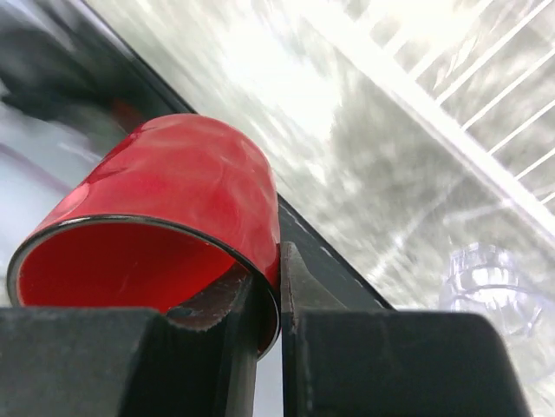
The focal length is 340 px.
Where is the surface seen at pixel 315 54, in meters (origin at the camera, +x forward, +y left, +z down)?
(0.306, -0.028, -0.137)

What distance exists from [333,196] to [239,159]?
0.224 metres

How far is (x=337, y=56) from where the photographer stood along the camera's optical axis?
0.300 metres

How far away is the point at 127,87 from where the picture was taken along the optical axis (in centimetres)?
38.0

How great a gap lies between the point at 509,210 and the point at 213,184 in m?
0.283

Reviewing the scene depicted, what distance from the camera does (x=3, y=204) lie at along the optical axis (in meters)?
0.544

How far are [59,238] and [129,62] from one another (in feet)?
1.038

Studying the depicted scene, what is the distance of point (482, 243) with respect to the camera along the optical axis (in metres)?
0.308

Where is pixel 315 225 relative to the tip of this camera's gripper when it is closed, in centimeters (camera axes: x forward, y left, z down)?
(21.3, -3.8, 0.1)

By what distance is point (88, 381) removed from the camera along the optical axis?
3.0cm

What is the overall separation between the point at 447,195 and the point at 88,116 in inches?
16.41

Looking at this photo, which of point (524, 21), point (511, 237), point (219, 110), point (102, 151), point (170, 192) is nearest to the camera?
point (170, 192)

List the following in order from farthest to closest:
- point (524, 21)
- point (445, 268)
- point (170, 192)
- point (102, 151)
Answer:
point (102, 151) > point (445, 268) > point (524, 21) > point (170, 192)

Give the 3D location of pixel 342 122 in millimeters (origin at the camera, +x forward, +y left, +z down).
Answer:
(318, -54, -79)

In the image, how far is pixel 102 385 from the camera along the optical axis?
0.097 ft

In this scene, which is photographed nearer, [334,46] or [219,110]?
[334,46]

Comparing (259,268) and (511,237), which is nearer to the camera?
(259,268)

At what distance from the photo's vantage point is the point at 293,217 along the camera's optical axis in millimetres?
366

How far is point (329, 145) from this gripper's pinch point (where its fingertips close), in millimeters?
202

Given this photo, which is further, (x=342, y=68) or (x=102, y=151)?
(x=102, y=151)

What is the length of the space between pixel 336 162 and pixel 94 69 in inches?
10.72

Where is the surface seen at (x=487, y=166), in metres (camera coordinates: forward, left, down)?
(0.287, -0.173, -0.034)

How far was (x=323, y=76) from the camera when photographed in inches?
12.20

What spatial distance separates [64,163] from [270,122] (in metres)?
0.311

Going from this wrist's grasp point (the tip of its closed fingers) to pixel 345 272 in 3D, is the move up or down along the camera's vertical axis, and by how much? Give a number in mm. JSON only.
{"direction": "down", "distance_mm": 52}

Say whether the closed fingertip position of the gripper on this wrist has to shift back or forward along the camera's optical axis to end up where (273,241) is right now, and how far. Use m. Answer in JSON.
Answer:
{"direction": "back", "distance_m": 0.028}

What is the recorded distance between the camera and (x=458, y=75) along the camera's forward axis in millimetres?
273
